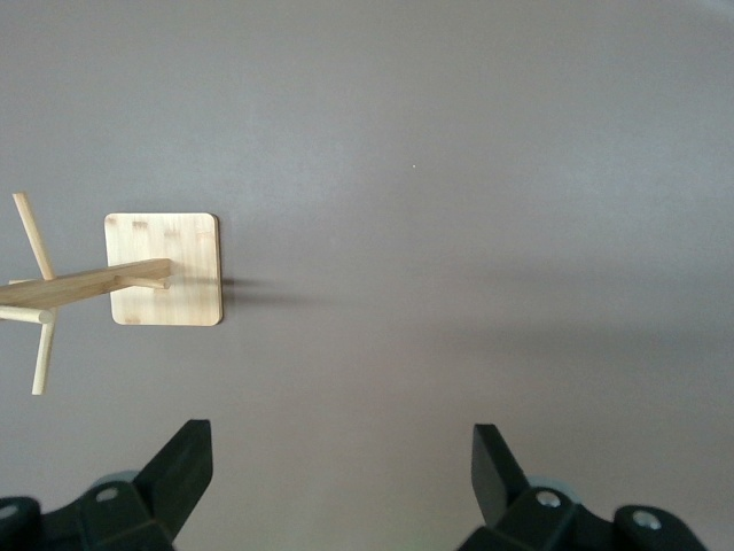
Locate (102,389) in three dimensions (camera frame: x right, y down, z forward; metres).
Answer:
(-0.406, 0.165, 0.668)

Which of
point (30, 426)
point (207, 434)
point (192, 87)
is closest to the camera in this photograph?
point (207, 434)

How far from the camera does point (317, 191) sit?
61.0cm

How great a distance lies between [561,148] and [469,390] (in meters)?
0.356

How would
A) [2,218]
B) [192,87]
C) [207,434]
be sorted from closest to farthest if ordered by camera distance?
[207,434] → [192,87] → [2,218]

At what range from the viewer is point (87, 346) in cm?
65.9

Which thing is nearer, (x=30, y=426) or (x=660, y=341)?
(x=660, y=341)

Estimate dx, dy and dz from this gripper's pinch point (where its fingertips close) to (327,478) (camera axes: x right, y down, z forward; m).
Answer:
(-0.055, 0.237, 0.507)

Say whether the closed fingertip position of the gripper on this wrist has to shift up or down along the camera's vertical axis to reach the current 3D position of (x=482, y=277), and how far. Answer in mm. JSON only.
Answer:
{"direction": "up", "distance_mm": 67}

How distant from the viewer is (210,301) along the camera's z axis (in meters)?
0.629

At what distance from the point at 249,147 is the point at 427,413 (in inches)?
17.83

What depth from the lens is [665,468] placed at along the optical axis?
64.3 cm

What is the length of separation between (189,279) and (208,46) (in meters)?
0.316

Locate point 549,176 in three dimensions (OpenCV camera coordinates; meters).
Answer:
(0.240, -0.140, 0.593)

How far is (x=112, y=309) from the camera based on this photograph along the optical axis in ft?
2.086

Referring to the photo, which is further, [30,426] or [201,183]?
[30,426]

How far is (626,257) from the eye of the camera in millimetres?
603

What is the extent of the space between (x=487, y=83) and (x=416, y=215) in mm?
194

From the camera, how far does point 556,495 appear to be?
109 mm

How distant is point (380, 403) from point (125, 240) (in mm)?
430

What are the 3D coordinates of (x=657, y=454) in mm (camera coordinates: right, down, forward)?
(418, 252, 641)

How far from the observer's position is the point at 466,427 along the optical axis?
0.649m

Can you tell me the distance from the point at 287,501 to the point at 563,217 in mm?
582

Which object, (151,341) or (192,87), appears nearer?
(192,87)

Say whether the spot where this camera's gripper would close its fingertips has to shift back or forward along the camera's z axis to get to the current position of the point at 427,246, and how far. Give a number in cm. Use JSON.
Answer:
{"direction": "forward", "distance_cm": 45.0}

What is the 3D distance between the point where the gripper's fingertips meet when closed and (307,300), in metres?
0.476

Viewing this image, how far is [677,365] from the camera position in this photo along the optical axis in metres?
0.621
